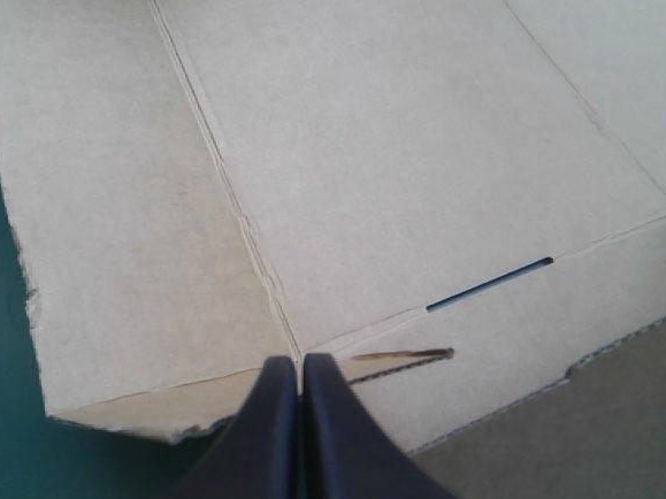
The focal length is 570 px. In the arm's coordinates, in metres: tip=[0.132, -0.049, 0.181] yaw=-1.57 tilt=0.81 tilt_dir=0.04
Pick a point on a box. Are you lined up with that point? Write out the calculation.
Box: at (393, 184)
Where the gripper would land if lowered straight down: (315, 456)
Offset right in the image: about 0.045 m
Offset up in the image: about 0.124 m
Image right, in the arm's axes = (cos(yaw), sin(yaw)) = (cos(-1.57), sin(-1.57)) = (0.001, -1.000)
Image up, in the arm's axes = (-sin(yaw), cos(yaw)) = (1.000, 0.001)
Move = offset right * image right + offset up * image up = 0.045 * (0.001, -1.000) + 0.124 * (1.000, 0.001) = (0.124, -0.045) m
New position = tip + move = (0.132, -0.049) + (0.124, -0.045) = (0.256, -0.094) m
Length of the move = sqrt(0.124^2 + (-0.045)^2) = 0.132 m
Lined up (within 0.02 m)? 0.132 >= 0.02, so no
